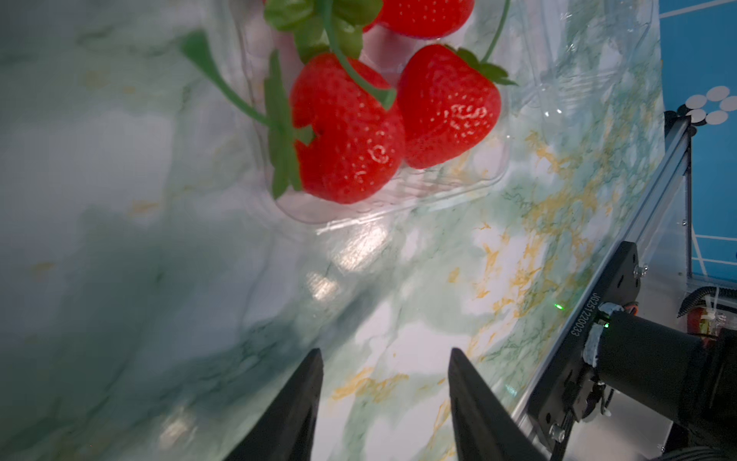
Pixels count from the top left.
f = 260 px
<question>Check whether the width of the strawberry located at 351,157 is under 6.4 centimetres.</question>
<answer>Yep.</answer>
